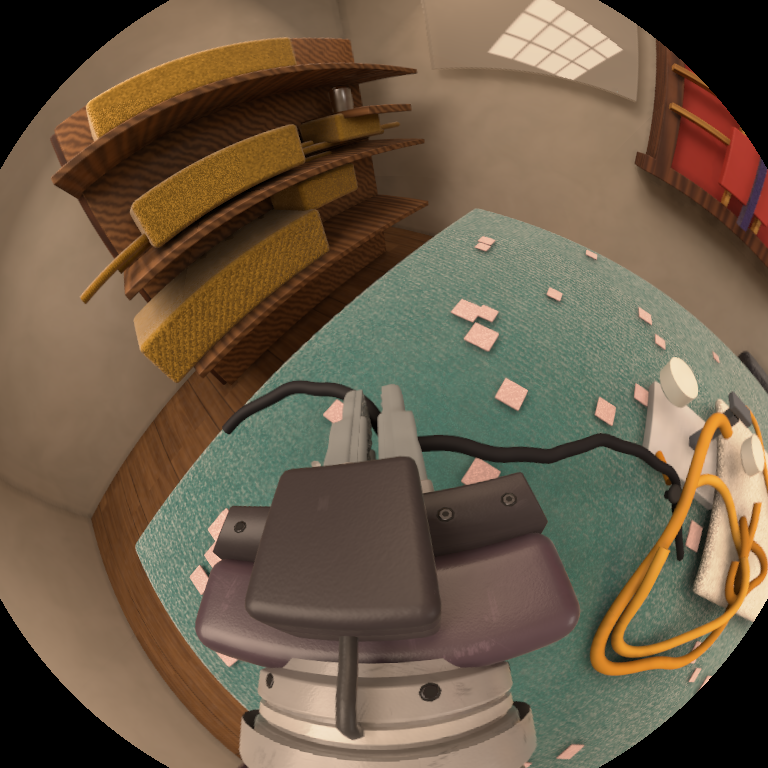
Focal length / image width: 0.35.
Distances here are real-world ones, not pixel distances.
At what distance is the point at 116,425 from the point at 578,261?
7.448 feet

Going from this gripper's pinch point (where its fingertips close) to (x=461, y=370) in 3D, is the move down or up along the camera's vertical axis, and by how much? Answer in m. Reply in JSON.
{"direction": "up", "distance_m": 0.030}

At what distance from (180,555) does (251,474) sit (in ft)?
0.514

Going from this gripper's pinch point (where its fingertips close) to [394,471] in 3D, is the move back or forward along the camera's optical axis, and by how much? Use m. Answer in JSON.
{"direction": "back", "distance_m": 0.107}

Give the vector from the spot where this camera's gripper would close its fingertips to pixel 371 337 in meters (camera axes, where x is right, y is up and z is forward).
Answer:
(-0.012, 0.075, 0.184)

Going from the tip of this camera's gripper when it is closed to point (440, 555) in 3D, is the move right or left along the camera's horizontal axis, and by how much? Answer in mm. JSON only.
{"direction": "right", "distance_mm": 18}

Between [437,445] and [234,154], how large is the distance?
96.6 centimetres

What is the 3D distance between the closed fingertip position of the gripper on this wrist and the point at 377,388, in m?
0.142

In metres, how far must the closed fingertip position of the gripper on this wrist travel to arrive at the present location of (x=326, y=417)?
0.138

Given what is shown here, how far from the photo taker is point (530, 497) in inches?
2.34

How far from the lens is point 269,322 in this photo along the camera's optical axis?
1.376m

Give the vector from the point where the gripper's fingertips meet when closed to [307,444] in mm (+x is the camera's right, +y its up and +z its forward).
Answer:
(-78, -51, 115)

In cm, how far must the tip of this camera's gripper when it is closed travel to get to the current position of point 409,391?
13.8

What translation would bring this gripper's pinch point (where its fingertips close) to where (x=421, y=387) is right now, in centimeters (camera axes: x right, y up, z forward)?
(4.6, 1.0, 13.5)

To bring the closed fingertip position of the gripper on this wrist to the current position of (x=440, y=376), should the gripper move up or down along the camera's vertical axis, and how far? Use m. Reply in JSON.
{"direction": "up", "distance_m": 0.022}

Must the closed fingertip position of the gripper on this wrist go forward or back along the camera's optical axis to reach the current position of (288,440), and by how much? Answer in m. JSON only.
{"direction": "forward", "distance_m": 0.120}

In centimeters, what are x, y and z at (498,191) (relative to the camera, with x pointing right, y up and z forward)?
(74.3, 125.0, 129.1)

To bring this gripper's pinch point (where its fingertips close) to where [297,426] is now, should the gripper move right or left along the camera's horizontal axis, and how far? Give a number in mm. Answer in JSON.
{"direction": "left", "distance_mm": 93}

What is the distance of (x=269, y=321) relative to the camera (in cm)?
137.2

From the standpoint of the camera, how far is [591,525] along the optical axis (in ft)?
0.593
